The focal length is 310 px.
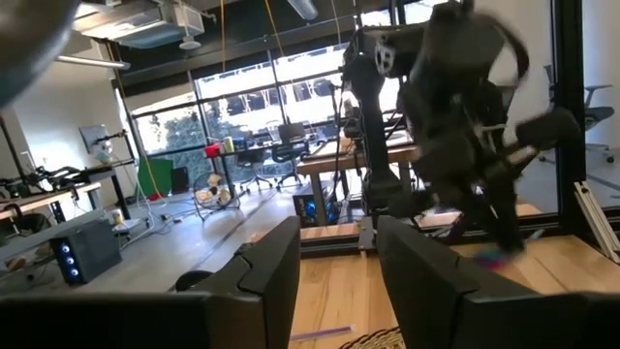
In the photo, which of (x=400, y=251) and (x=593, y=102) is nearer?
(x=400, y=251)

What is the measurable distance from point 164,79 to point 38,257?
9.937ft

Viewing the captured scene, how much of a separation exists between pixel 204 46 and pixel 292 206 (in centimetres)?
286.5

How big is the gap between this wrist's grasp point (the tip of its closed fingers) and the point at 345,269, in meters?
0.59

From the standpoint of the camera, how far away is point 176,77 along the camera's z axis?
16.413ft

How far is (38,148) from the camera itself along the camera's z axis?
12.764ft

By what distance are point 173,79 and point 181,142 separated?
101.0cm

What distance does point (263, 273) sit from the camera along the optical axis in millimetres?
66

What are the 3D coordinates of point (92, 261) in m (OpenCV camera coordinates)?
(-2.265, 0.863, 3.202)

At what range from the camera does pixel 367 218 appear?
27.75 inches

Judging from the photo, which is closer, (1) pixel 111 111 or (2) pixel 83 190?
(2) pixel 83 190

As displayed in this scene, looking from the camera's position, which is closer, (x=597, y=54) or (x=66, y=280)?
(x=66, y=280)

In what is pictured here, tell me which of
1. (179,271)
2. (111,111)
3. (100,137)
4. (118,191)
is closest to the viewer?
(179,271)

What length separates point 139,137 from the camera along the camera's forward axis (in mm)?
5202

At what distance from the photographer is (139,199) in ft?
16.12

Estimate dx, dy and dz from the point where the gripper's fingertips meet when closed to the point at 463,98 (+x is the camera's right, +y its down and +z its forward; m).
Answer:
(0.134, -0.095, 0.188)

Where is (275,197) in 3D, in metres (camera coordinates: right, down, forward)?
(-0.557, 0.302, 4.808)

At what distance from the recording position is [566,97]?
56.0 centimetres

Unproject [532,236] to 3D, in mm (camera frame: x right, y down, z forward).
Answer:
(457, 121, 644)

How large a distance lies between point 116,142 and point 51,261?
5.720ft

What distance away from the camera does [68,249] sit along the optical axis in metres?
3.07

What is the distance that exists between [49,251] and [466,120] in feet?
14.27

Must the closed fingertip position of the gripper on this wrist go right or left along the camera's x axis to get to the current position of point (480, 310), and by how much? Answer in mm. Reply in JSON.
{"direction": "right", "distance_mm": 18}

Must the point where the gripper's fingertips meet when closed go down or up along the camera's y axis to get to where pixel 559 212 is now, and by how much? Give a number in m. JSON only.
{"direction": "down", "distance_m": 0.053}

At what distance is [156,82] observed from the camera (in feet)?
16.61

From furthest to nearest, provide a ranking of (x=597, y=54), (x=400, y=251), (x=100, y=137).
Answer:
(x=100, y=137), (x=597, y=54), (x=400, y=251)

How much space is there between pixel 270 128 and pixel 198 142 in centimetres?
124.6
